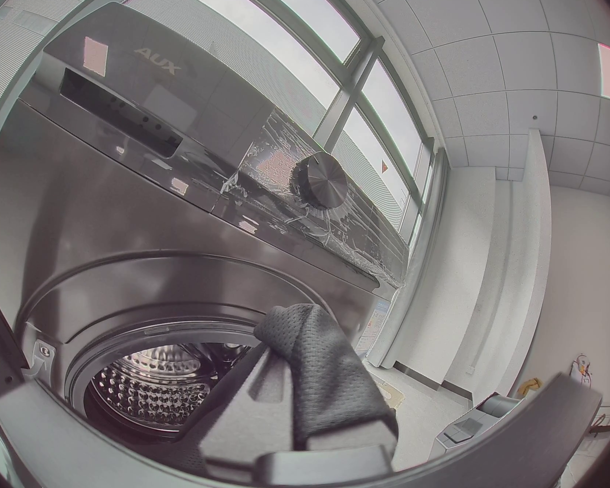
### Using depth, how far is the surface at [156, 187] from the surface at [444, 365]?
256 cm.

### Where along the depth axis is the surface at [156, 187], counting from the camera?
11 cm.

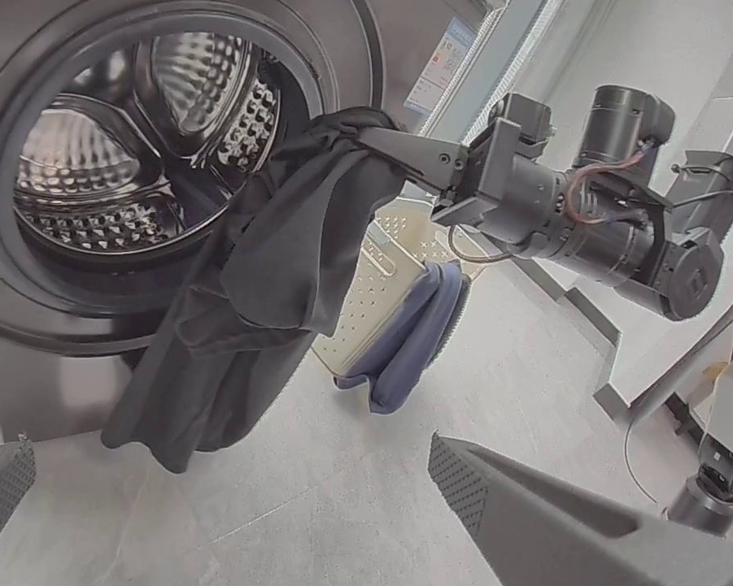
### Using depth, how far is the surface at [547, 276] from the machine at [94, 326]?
263 cm.

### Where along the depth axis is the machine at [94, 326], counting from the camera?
39 cm.

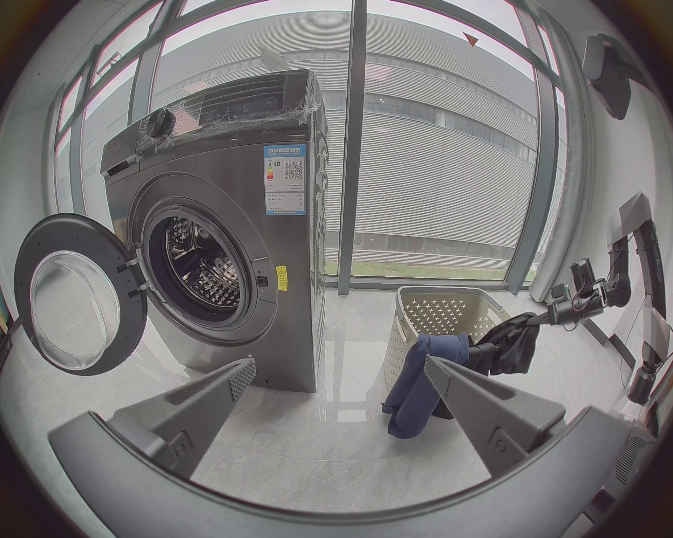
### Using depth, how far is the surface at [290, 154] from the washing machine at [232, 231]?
18 cm.

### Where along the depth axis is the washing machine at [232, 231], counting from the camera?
31 cm.

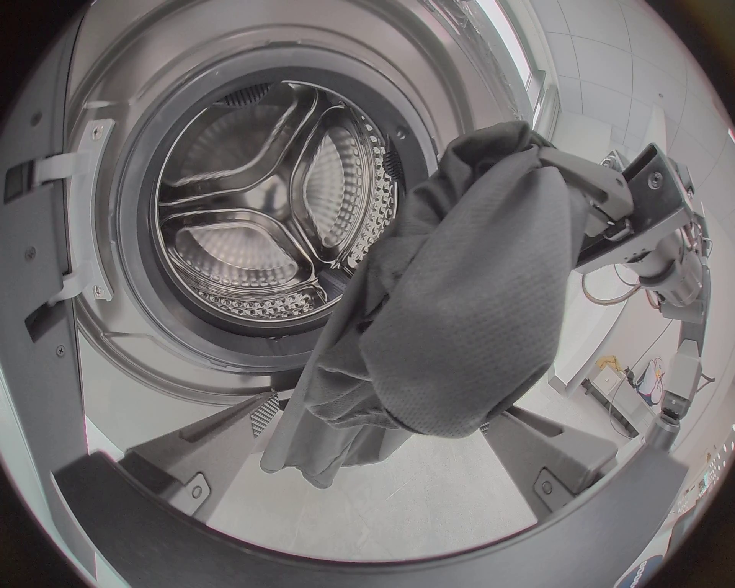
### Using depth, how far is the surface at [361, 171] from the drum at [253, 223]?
28 cm.

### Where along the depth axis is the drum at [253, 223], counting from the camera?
37 cm.

